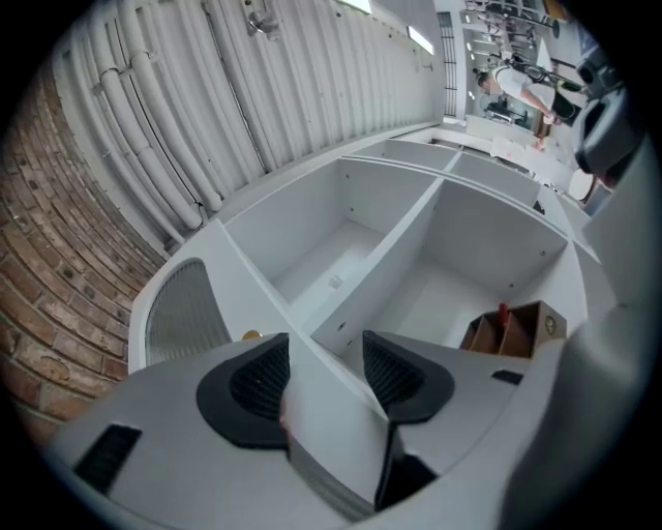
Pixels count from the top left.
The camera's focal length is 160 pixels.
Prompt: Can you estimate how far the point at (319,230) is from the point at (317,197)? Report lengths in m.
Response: 0.115

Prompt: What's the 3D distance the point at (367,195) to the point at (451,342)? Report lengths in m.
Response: 0.463

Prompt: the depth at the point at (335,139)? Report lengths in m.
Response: 1.480

